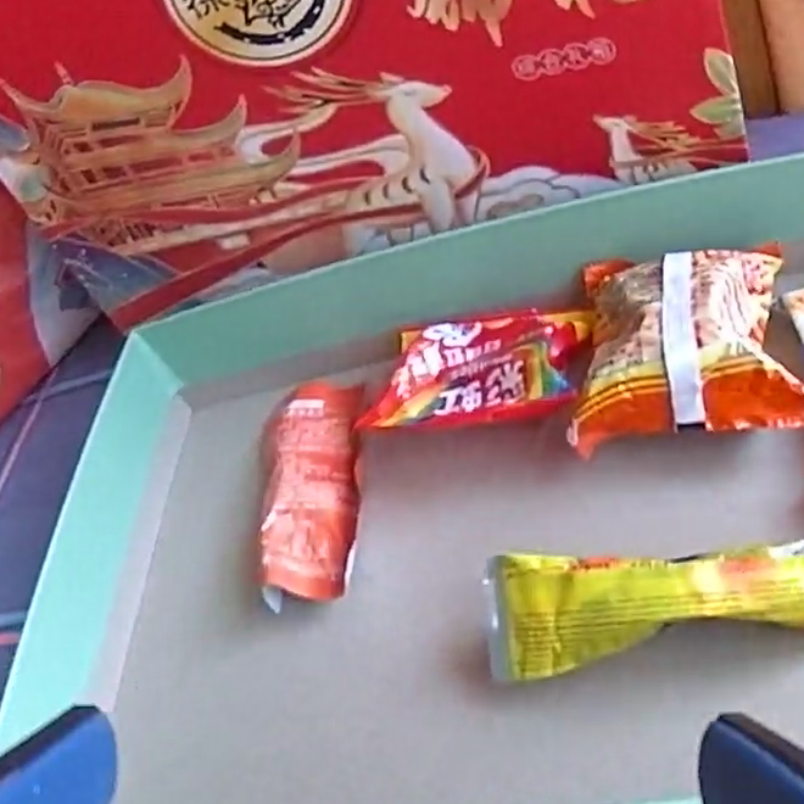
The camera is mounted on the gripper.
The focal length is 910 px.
Width of the orange-white pack at column 311, row 448 please.
Answer:
3.6 cm
I'm wondering how far the orange-white pack at column 311, row 448 is from the mint-green box at column 345, row 740.
Answer:
Approximately 12.3 cm.
Need depth of the mint-green box at column 345, row 740 from the camera.
Answer:
Estimated at 29.3 cm.
Estimate the distance between the camera and the orange-white pack at column 311, row 448.
Answer:
About 36.2 cm from the camera.
